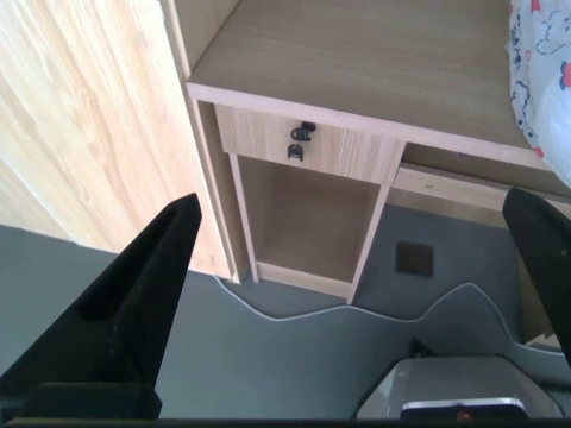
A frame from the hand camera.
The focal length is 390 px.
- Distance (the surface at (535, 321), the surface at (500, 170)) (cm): 62.1
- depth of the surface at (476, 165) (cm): 57.6
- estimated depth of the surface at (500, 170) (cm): 57.6
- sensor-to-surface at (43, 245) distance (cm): 119.3
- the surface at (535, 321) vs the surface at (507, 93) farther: surface at (535, 321)
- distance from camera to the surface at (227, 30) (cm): 61.2
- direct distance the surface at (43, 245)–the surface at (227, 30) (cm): 92.7
